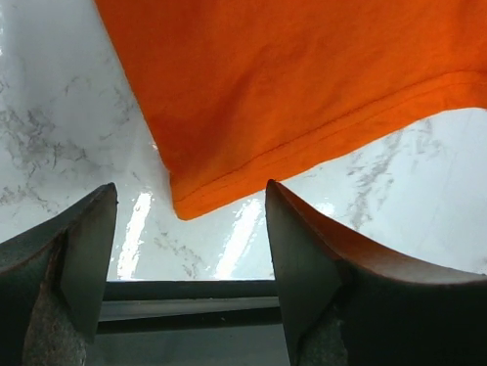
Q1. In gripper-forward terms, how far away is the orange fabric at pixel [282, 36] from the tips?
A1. approx. 0.038 m

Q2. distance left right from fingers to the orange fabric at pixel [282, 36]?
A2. right by 0.034 m

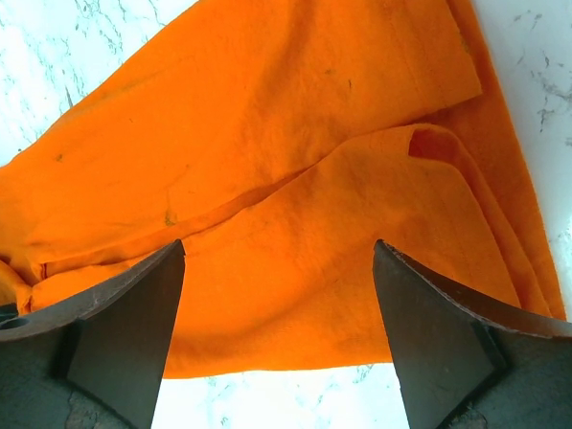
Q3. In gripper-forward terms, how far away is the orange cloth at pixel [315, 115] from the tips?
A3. approx. 0.066 m

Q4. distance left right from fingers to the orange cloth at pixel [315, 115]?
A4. right by 0.018 m

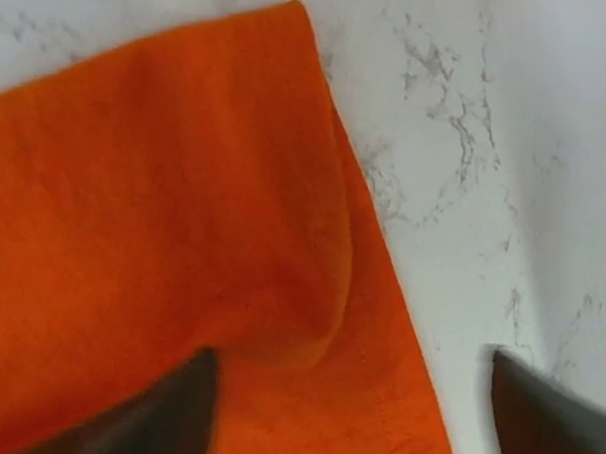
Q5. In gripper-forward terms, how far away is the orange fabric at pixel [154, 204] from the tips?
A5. approx. 0.045 m

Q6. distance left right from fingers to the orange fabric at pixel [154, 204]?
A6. left by 0.056 m

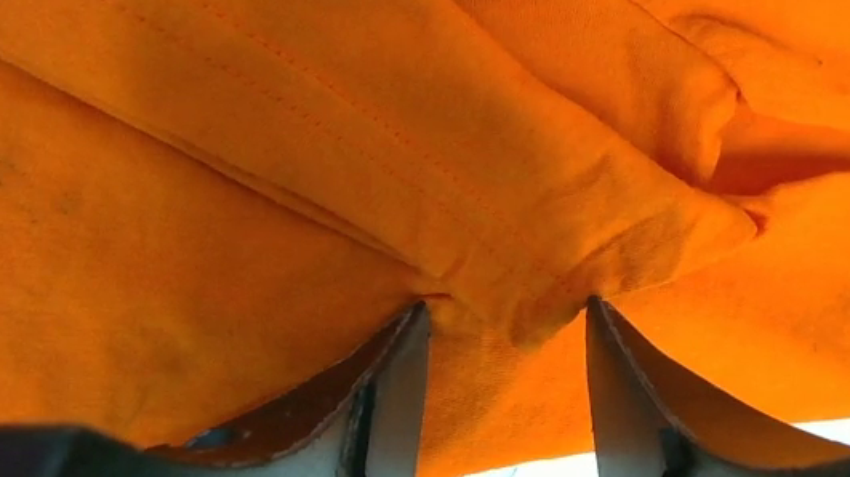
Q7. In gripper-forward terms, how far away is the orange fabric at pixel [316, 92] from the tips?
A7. approx. 0.015 m

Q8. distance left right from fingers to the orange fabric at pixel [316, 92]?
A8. left by 0.035 m

